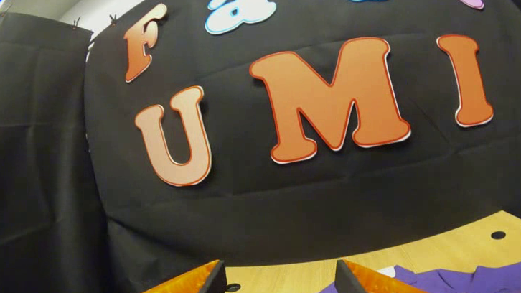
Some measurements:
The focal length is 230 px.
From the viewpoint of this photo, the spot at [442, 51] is 44 cm away.
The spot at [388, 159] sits 54 cm from the camera.
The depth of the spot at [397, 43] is 49 cm.
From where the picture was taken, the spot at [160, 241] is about 80 cm away.
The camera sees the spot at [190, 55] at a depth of 67 cm.
